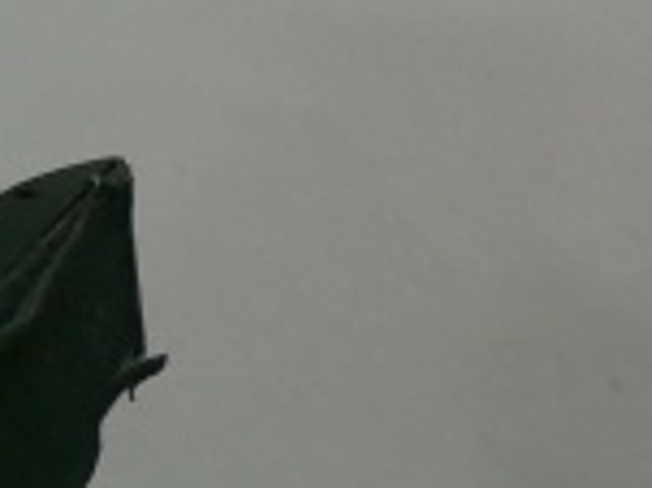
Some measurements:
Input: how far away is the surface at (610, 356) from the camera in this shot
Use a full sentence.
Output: The distance from the camera to the surface at (610, 356) is 159 millimeters.
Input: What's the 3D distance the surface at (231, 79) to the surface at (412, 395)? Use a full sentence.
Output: From the surface at (231, 79) to the surface at (412, 395) it is 79 millimeters.
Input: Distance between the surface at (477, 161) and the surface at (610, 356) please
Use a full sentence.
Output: Measured point to point, the surface at (477, 161) and the surface at (610, 356) are 46 millimeters apart.
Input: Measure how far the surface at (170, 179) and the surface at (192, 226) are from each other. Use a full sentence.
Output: The segment joining the surface at (170, 179) and the surface at (192, 226) has a length of 12 millimeters.
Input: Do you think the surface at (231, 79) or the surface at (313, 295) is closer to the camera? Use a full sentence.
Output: When the surface at (231, 79) and the surface at (313, 295) are compared by distance to the camera, the closer is the surface at (313, 295).
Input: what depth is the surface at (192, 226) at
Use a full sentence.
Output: The distance from the camera to the surface at (192, 226) is 181 millimeters.
